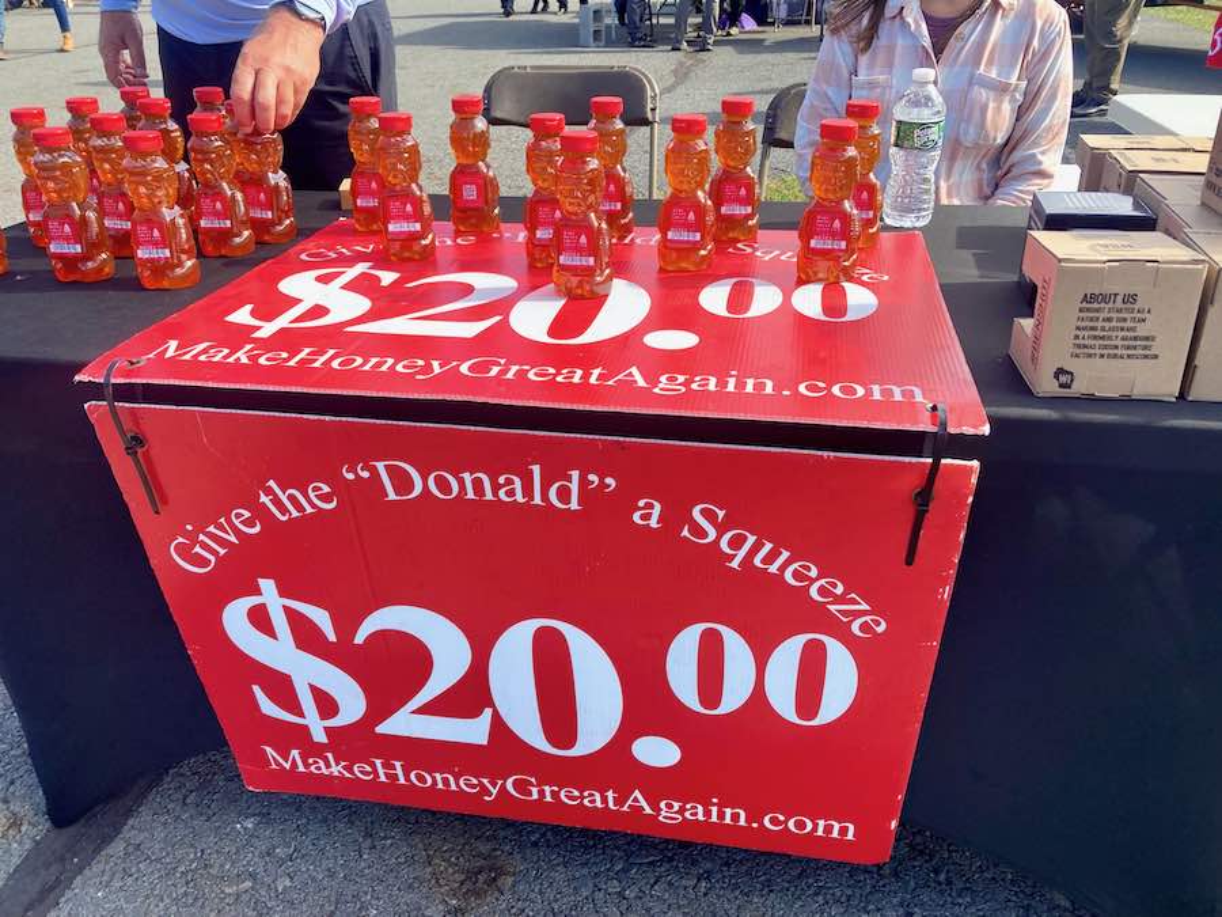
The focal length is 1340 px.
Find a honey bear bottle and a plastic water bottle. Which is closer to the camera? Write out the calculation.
Honey bear bottle: pixel (581, 220), depth ≈ 130.8 cm
Plastic water bottle: pixel (915, 152), depth ≈ 158.5 cm
Comparison: 130.8 < 158.5
Answer: honey bear bottle
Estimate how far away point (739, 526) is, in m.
1.176
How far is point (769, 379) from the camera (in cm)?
116.6
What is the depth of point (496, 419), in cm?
115.6
